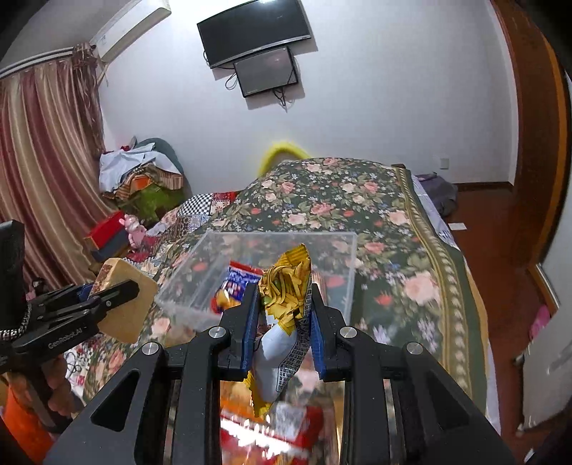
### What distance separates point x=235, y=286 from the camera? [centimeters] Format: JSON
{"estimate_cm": 30}

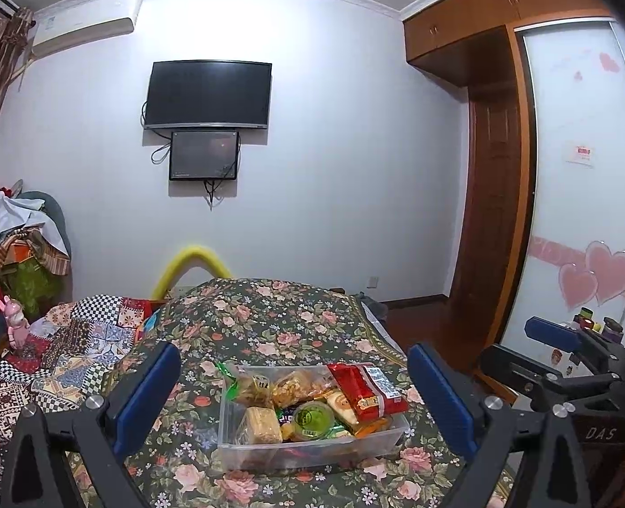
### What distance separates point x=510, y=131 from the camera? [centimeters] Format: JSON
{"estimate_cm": 157}

